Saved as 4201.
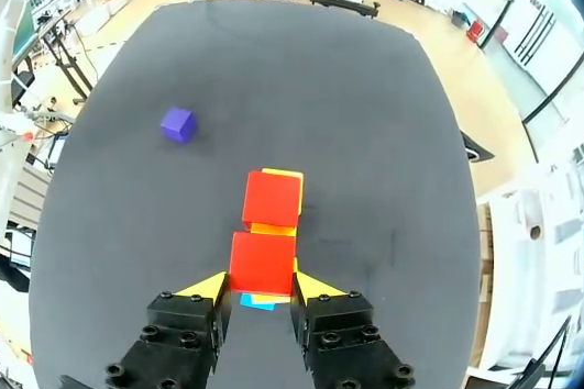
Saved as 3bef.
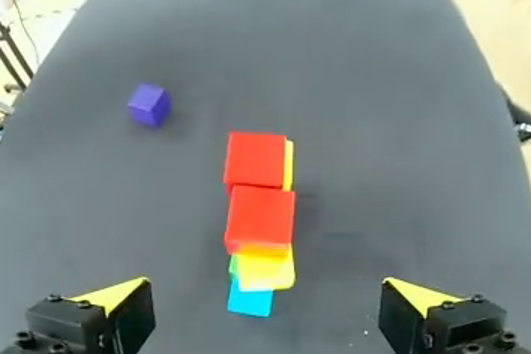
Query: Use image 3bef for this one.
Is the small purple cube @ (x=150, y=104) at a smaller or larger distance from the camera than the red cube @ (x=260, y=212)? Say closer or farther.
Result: farther
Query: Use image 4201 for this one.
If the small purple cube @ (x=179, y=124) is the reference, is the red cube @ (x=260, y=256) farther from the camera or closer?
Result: closer
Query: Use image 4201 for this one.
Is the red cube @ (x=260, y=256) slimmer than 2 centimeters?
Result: Nope.
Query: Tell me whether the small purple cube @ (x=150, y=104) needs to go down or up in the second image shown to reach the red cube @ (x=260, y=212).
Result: down
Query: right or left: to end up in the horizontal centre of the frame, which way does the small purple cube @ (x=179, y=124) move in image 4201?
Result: right
